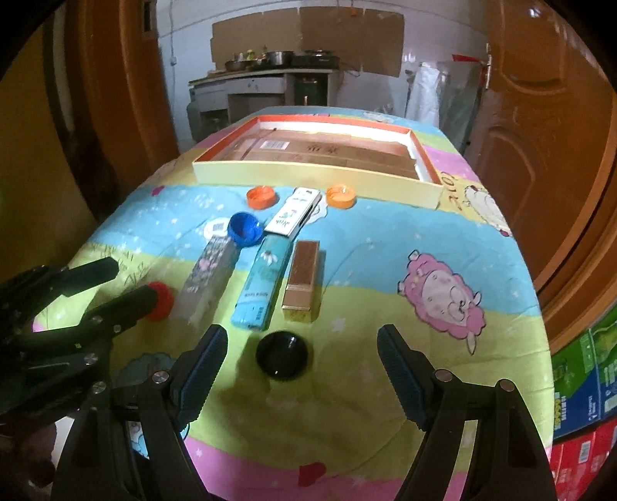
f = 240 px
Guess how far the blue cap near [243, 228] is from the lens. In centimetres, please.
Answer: 20.2
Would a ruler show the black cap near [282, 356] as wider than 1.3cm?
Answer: yep
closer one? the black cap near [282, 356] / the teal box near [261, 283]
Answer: black cap
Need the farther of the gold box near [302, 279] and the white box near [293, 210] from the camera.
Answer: white box
